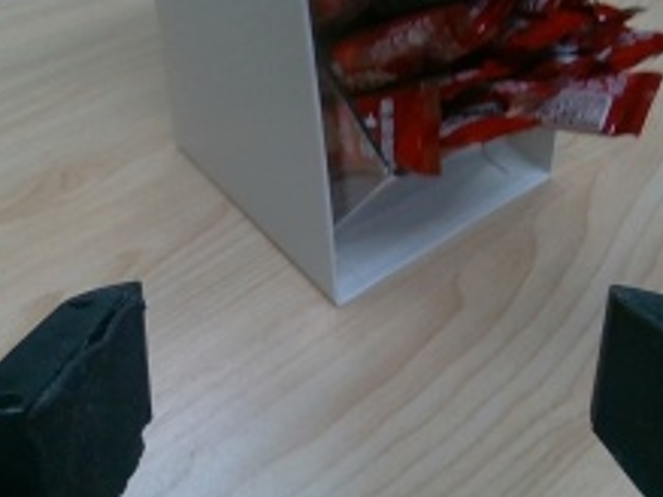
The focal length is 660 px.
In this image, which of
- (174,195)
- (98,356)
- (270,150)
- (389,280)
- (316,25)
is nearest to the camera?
(98,356)

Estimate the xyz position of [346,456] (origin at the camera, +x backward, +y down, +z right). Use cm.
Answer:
(-22.4, 7.2, 0.5)

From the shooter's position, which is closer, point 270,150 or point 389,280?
point 270,150

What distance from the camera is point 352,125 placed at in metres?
0.212

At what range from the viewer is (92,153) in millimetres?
319

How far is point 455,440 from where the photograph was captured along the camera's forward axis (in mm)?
231

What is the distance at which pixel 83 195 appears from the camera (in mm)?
300

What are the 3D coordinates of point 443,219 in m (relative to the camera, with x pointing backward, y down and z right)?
(-0.302, -0.013, 0.050)

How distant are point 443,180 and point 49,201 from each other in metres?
0.183

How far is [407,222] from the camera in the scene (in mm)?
299

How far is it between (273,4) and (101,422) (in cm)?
15.9

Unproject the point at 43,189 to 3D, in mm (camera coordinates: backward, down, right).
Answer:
(-301, -27, -133)

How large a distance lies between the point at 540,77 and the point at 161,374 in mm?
167

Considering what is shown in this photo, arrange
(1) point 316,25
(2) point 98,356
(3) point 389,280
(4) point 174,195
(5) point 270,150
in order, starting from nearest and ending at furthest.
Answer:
(2) point 98,356 < (1) point 316,25 < (5) point 270,150 < (3) point 389,280 < (4) point 174,195

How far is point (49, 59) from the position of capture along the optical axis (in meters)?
0.370

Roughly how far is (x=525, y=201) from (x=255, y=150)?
13.6 cm

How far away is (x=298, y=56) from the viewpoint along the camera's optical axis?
20.8 cm

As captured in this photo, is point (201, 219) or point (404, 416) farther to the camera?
point (201, 219)

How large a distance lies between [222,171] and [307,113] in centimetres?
8.7

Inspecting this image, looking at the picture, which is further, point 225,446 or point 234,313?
point 234,313

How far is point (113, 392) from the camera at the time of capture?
0.084m

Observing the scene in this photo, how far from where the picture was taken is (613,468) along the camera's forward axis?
22.8 centimetres

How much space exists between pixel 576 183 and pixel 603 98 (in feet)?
0.399
